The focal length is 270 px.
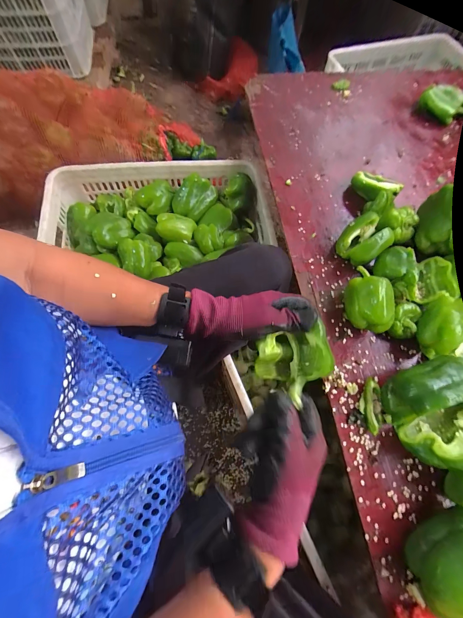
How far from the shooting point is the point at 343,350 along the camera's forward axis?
0.446m

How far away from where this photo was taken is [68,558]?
0.147 meters

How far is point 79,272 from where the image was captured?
0.942 ft

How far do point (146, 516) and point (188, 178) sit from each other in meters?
0.682

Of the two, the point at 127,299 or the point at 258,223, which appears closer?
the point at 127,299

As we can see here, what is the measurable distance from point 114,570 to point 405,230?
0.608 m

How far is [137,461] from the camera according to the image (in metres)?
0.187

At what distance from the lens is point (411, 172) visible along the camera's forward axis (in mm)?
628

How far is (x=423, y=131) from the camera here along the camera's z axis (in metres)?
0.686

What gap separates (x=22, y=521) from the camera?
0.127 m

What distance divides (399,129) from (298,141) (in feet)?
0.896

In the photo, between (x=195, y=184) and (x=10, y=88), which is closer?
(x=195, y=184)

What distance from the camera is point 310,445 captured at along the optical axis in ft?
0.881

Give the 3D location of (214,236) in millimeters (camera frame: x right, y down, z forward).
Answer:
(-41, -170, 627)

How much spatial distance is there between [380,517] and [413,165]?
72.5 cm

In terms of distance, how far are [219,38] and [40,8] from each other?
882 mm

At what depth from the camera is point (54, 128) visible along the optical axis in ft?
2.506

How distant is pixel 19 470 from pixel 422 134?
38.17 inches

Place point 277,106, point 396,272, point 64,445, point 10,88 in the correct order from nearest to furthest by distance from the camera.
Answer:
point 64,445 → point 396,272 → point 277,106 → point 10,88

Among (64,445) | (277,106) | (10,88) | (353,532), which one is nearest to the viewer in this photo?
(64,445)

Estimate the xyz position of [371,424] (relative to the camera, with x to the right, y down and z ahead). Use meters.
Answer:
(0.208, 0.172, 0.395)

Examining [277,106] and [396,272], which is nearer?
[396,272]

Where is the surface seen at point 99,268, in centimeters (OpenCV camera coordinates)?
(-14.9, -4.5, 29.8)
